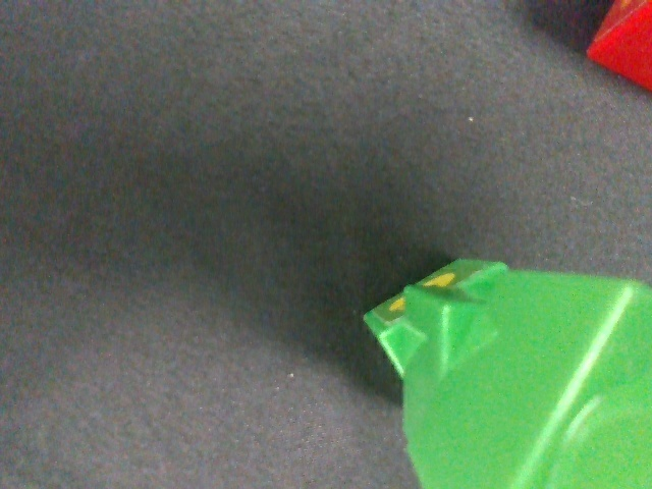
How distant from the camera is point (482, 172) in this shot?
16.7 cm

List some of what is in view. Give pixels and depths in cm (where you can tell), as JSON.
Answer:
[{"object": "green blocks", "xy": [530, 387]}, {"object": "red block", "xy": [626, 42], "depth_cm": 15.1}]

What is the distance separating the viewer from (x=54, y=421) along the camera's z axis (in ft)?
0.56

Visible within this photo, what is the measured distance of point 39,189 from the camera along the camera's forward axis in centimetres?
17.0

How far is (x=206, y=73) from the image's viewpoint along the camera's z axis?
0.554 feet

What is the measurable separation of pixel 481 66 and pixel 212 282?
0.306 feet

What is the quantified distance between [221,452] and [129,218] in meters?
0.07

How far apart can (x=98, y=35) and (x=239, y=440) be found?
0.12 m

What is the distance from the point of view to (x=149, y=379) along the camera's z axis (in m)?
0.17

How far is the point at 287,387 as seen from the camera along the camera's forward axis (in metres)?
0.17

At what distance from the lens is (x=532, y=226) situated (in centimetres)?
16.7

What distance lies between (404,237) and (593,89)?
64mm

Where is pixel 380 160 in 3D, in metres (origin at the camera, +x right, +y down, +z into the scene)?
(0.014, -0.023, 0.168)

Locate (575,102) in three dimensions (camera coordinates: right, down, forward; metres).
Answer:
(0.066, -0.038, 0.167)

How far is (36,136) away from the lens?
6.68 inches
